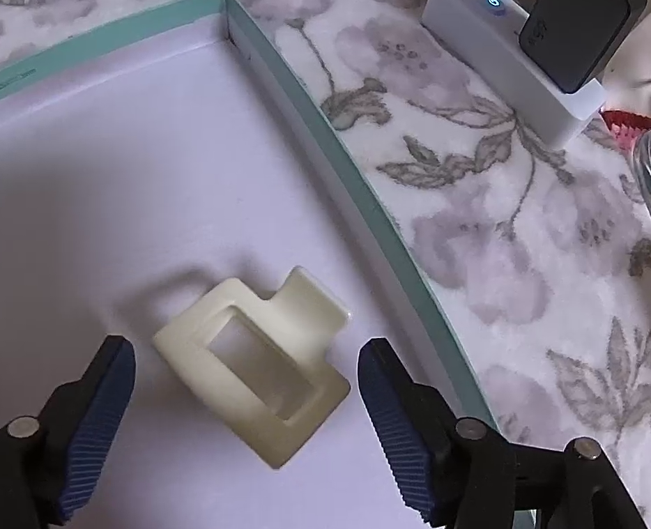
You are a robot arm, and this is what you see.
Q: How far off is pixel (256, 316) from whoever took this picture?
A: Roughly 12.4 centimeters
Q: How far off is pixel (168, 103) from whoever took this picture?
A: Roughly 17.8 centimeters
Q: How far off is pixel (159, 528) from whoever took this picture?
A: Roughly 11.8 centimeters
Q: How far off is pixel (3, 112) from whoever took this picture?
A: Roughly 15.8 centimeters
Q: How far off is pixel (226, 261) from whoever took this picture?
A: Roughly 15.5 centimeters
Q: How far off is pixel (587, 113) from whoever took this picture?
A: Roughly 18.5 centimeters
